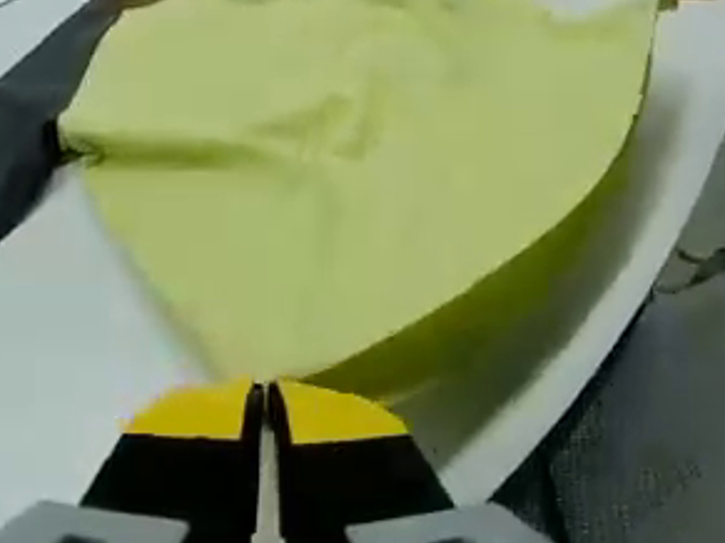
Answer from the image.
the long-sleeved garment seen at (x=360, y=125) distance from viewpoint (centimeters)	28.3
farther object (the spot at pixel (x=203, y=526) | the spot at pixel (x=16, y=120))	spot at pixel (x=16, y=120)
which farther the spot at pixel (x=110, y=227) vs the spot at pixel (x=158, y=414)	spot at pixel (x=110, y=227)
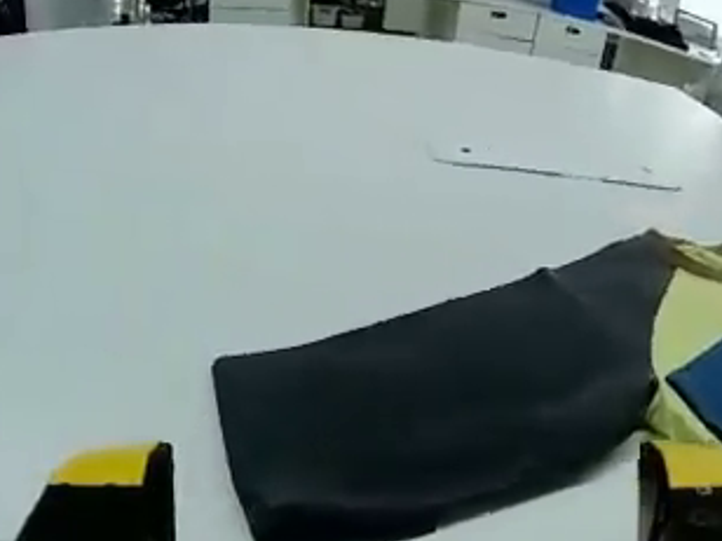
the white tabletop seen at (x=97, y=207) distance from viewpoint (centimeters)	33.4
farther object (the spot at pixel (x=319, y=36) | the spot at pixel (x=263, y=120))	spot at pixel (x=319, y=36)
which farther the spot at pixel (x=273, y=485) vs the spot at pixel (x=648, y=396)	spot at pixel (x=648, y=396)
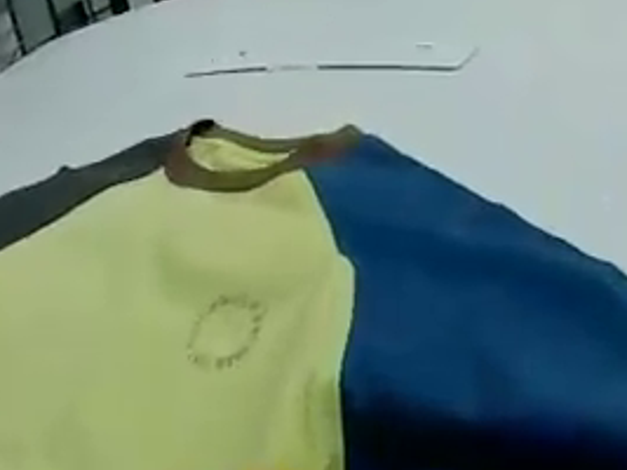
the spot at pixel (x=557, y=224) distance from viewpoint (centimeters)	19.1
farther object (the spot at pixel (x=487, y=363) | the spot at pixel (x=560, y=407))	spot at pixel (x=487, y=363)
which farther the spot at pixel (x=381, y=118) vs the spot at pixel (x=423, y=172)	spot at pixel (x=381, y=118)
